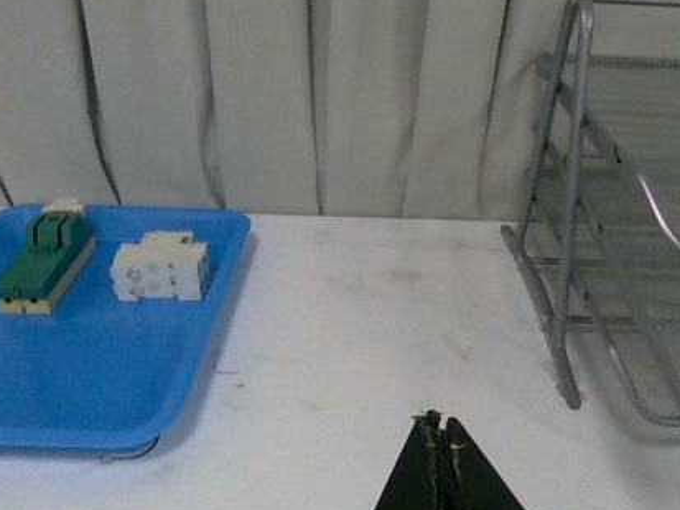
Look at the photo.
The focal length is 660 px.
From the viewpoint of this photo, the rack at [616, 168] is 42.3 cm away.
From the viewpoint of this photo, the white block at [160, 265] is 59.2 cm away.
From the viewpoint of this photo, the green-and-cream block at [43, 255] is 61.5 cm away.
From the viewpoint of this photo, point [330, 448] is 45.2 cm away.
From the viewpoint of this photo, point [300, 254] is 68.5 cm away.
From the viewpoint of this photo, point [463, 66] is 63.6 cm away.
